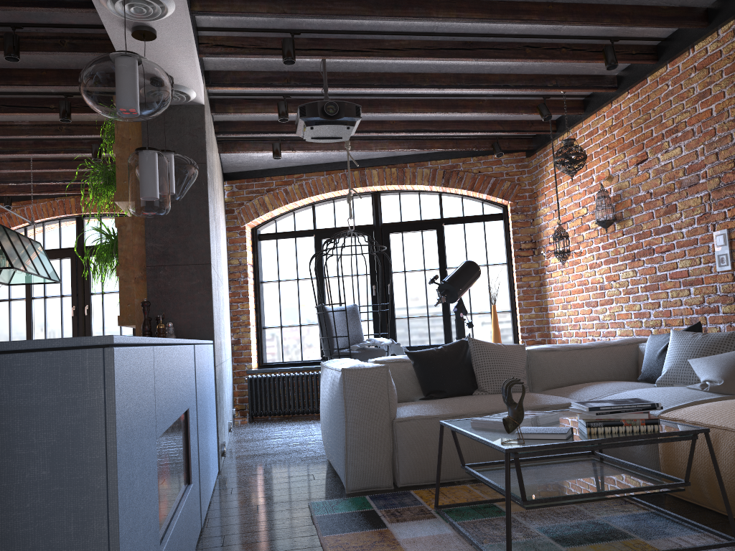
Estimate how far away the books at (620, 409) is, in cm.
236.5
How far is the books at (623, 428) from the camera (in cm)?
235.6
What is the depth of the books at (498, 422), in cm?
263.6
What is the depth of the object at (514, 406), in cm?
221.6
